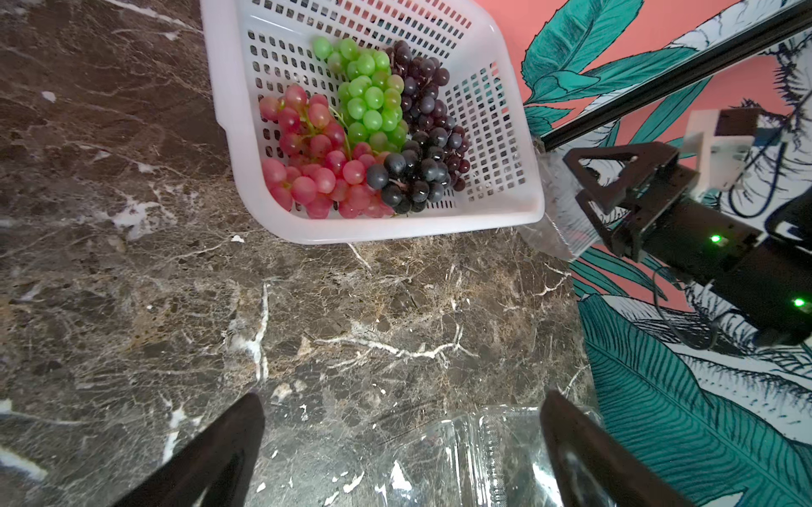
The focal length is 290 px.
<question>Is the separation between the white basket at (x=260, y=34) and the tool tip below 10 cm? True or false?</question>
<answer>false</answer>
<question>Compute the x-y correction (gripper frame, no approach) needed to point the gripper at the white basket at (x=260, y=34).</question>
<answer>left: 13.2 cm and up: 13.5 cm</answer>
